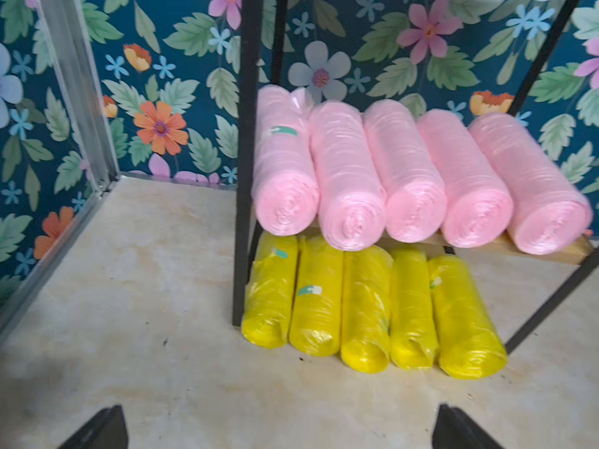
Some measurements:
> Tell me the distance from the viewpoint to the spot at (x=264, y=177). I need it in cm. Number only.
23.4
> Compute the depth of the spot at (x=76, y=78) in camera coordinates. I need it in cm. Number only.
48.8
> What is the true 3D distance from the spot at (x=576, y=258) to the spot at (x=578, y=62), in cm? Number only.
34.1
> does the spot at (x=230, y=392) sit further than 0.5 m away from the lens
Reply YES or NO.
NO
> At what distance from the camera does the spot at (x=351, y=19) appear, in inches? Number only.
17.8
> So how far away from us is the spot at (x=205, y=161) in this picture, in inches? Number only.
23.1
